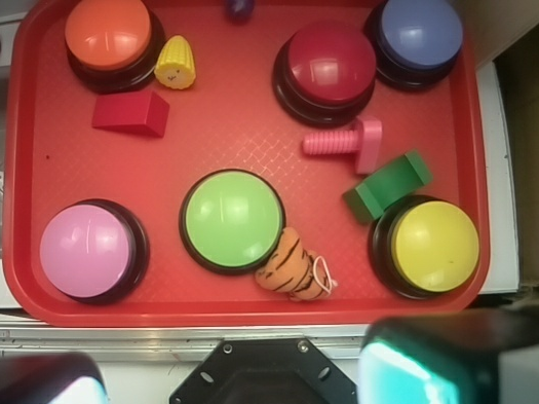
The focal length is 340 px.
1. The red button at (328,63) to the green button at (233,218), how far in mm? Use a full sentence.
A string stretched from the red button at (328,63) to the green button at (233,218) would measure 143 millimeters.
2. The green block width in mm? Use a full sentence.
Width-wise, the green block comes in at 30 millimeters.
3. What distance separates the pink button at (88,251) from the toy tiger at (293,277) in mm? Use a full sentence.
A string stretched from the pink button at (88,251) to the toy tiger would measure 156 millimeters.
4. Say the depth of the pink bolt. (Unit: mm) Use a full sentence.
Looking through the camera, the pink bolt is about 271 millimeters away.
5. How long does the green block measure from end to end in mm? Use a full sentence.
The object referred to as the green block is roughly 67 millimeters long.
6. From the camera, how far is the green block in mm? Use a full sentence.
From the viewpoint of this photo, the green block is 280 millimeters away.
